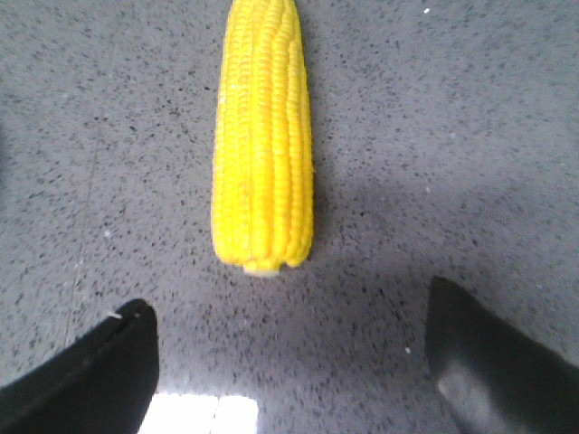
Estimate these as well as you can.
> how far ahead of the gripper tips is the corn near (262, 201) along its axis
I'd say 95 millimetres.
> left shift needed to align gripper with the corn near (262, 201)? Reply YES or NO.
YES.
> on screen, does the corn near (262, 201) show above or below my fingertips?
In the photo, the corn near (262, 201) is above the fingertips.
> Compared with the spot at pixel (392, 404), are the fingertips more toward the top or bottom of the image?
The fingertips are closer to the top edge than the spot at pixel (392, 404).
